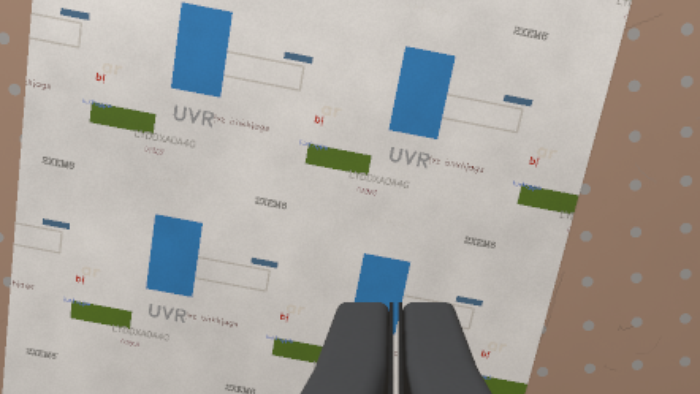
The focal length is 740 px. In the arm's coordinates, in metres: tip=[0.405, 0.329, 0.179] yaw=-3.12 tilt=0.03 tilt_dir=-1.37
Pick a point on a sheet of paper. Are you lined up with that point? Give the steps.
Sheet of paper: pixel (309, 79)
Spot straight below the gripper: (397, 141)
Gap right in the image: about -0.031 m
Gap up in the image: about 0.024 m
Image right, in the arm's axes = (cos(yaw), sin(yaw)) = (cos(-3.12), sin(-3.12)) = (-1.000, -0.022)
Image up, in the arm's axes = (-sin(yaw), cos(yaw)) = (0.022, -1.000)
Move = gap right * image right + gap up * image up = -0.031 * (-1.000, -0.022) + 0.024 * (0.022, -1.000) = (0.032, -0.023) m
New position = tip + move = (0.405, 0.329) + (0.032, -0.023) = (0.437, 0.306) m
Distance to move = sqrt(0.032^2 + (-0.023)^2) = 0.039 m
Lined up (within 0.02 m)? 0.039 >= 0.02, so no
